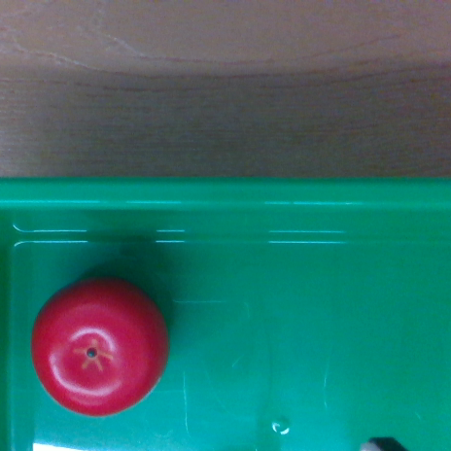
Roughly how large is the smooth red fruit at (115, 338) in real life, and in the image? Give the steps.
Real span ~ 7.2 cm
Endpoints: (39, 376), (162, 315)
Span in the image = sqrt((162 - 39)**2 + (376 - 315)**2) = 137 px
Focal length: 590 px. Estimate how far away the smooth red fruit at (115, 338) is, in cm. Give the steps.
Depth = focal length * real span / span in the image = 590 * 7.2 / 137 = 31.0 cm
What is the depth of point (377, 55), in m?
0.359
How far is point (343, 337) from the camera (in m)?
0.368
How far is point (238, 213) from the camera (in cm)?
26.5
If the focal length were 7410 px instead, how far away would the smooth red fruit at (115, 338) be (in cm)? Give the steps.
Depth = focal length * real span / span in the image = 7410 * 7.2 / 137 = 389.4 cm
